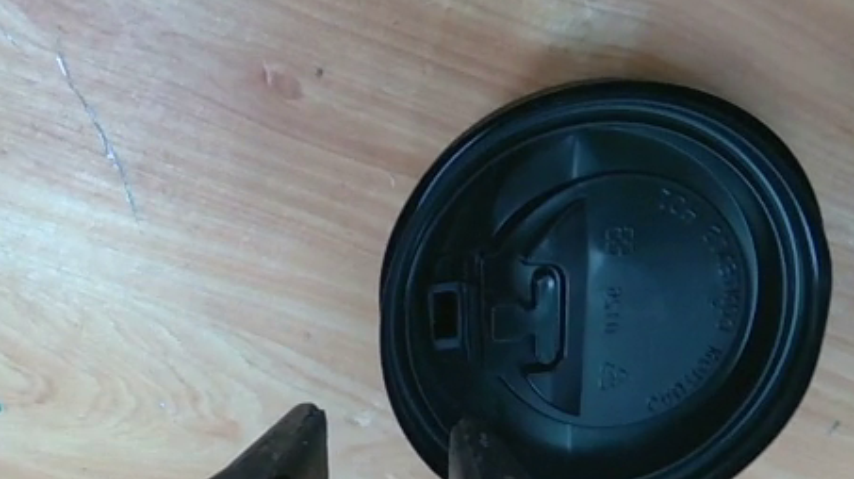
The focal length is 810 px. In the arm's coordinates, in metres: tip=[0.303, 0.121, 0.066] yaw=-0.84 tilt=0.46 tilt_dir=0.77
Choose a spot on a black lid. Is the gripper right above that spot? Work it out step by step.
Black lid: at (606, 266)
Spot straight below the gripper: (393, 360)
Gap right in the image: about 0.045 m
Gap up in the image: about 0.020 m
Image right, in the arm's axes = (cos(yaw), sin(yaw)) = (cos(-0.84), sin(-0.84)) = (0.667, -0.745)
Image up, in the arm's axes = (-sin(yaw), cos(yaw)) = (0.745, 0.667)
Move = gap right * image right + gap up * image up = 0.045 * (0.667, -0.745) + 0.020 * (0.745, 0.667) = (0.045, -0.020) m
New position = tip + move = (0.303, 0.121) + (0.045, -0.020) = (0.348, 0.101) m
Length of the move = sqrt(0.045^2 + (-0.020)^2) = 0.049 m
Lined up (within 0.02 m)? 0.049 >= 0.02, so no
